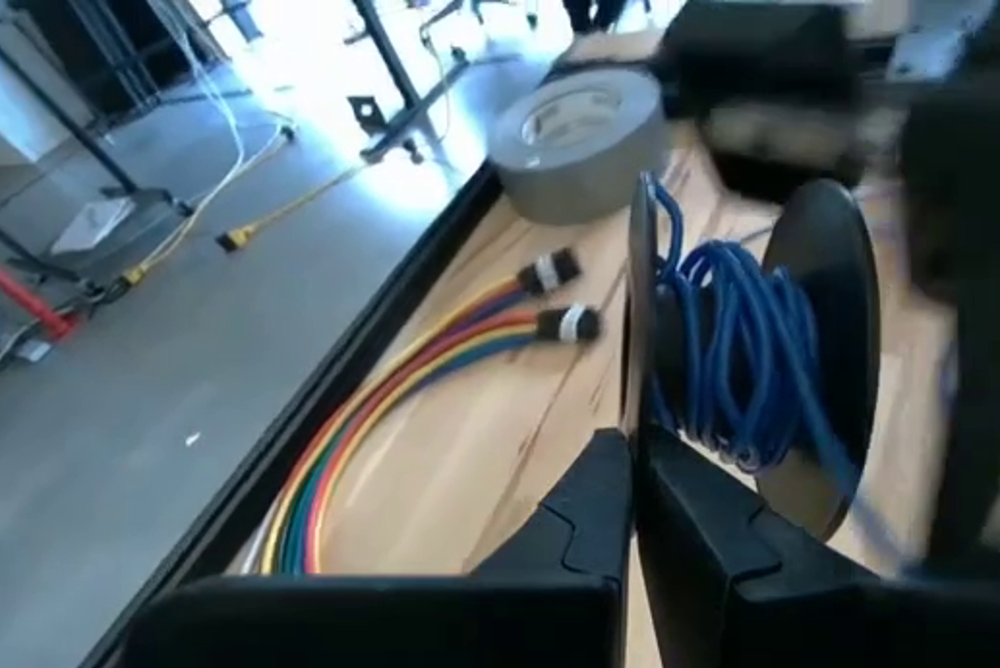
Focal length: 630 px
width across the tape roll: 128 millimetres
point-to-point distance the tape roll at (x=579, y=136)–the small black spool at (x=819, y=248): 371 millimetres
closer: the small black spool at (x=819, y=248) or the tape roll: The small black spool
